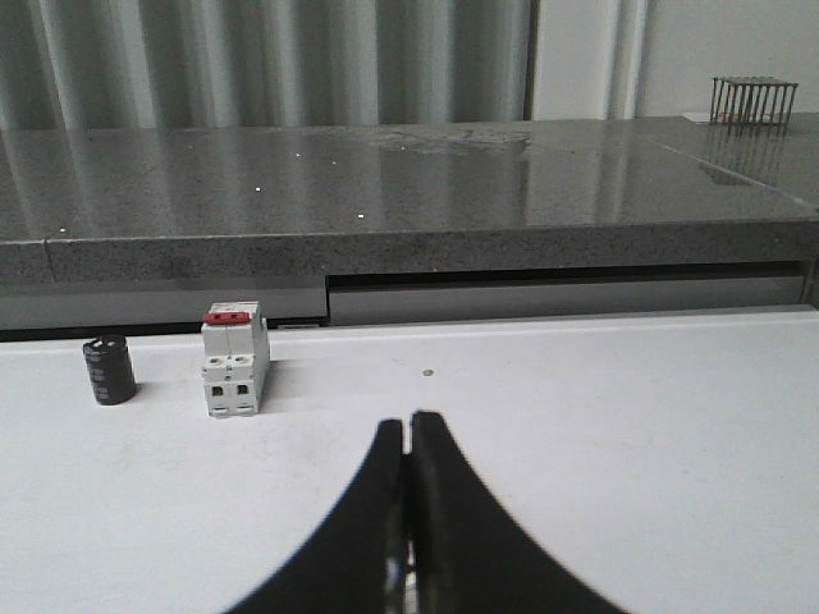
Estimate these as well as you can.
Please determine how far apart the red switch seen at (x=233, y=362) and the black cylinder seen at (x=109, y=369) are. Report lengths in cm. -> 9.8 cm
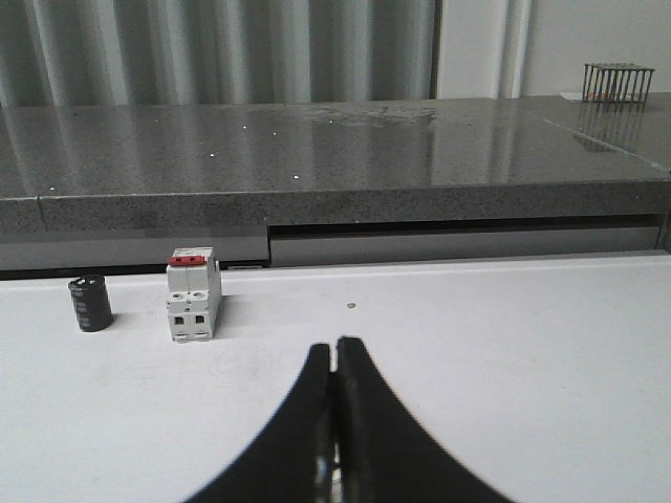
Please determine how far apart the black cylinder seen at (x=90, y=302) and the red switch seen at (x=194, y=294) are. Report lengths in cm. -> 9.8 cm
